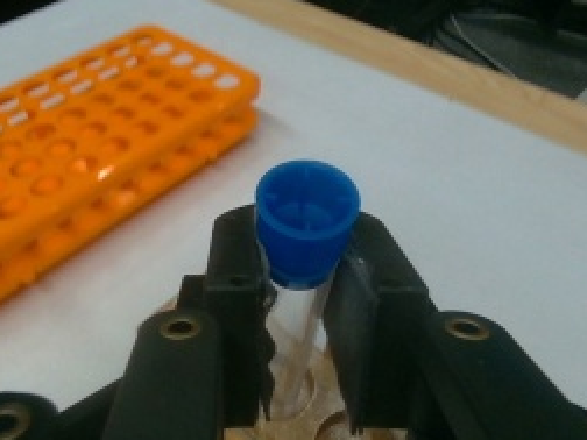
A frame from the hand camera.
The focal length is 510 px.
Prompt: If the ratio of the length of the blue cap at (308,199) to the length of the orange rack at (24,173) were reported as less than 1, would that be an error?
Response: no

Prompt: Is it a mistake to try to cover the orange rack at (24,173) with a cloth cut exactly to the outline of the blue cap at (308,199)?
Response: yes

Prompt: If the left and right halves of the photo were swapped, would the orange rack at (24,173) end up in the left half?
Response: no

